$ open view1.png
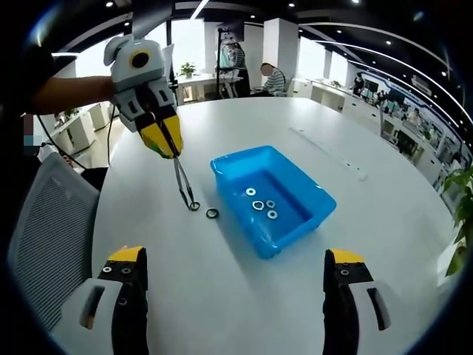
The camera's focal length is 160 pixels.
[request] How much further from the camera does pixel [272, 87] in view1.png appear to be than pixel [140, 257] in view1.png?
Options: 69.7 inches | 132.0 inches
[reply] 69.7 inches
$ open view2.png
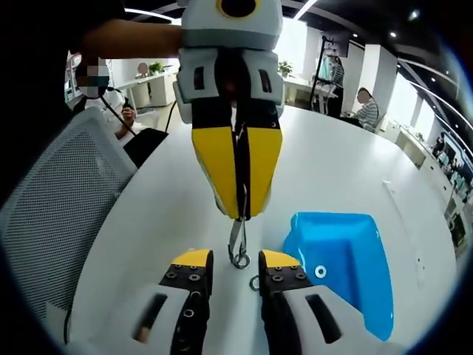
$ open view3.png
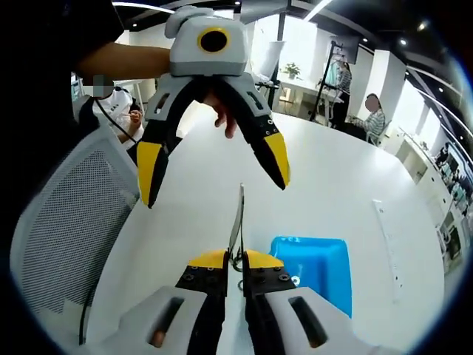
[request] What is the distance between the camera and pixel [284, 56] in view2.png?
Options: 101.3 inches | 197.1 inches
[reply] 101.3 inches
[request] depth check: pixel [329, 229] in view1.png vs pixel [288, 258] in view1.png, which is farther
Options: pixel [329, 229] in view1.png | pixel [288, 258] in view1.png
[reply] pixel [329, 229] in view1.png
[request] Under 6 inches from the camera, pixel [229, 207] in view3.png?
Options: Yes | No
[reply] No
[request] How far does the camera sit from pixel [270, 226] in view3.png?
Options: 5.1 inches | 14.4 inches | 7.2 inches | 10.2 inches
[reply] 10.2 inches
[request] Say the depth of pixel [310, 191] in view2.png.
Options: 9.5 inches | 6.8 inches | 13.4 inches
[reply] 9.5 inches
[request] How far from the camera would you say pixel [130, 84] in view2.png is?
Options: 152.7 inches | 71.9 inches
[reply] 71.9 inches
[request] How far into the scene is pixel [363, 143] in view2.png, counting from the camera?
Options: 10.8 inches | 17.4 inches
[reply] 17.4 inches
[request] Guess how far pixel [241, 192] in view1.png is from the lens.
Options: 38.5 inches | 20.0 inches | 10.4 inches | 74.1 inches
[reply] 10.4 inches
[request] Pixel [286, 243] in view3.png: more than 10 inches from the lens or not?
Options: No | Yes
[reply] No
